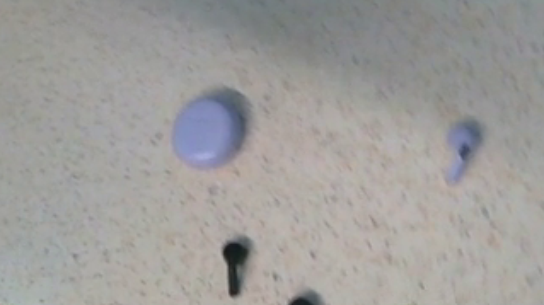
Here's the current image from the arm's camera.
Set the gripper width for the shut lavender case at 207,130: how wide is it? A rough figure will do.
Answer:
~5 centimeters.
